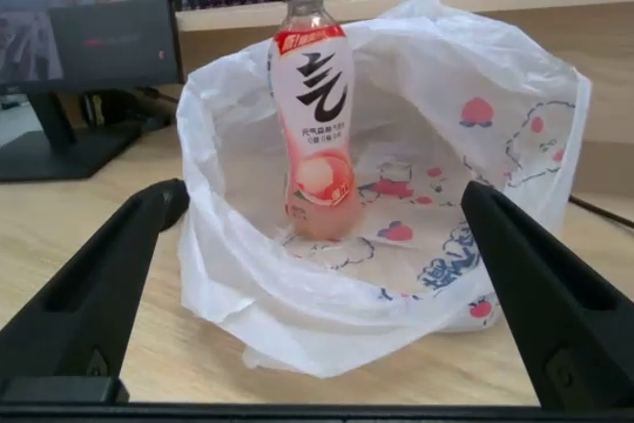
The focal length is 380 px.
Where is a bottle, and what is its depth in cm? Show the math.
Position in the image: (316, 129)
Edges: (279, 121), (350, 117)
Size in pixels = √((350 − 279)² + (121 − 117)²) = 71 px
Actual size ≈ 5.4 cm
Depth = focal length × actual size ÷ size in pixels = 380 × 5.4 ÷ 71 = 28.9 cm
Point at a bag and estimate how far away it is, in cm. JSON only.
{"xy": [268, 341], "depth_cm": 21.8}
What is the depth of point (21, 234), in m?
0.420
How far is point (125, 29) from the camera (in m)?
0.481
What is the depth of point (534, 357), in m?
0.087
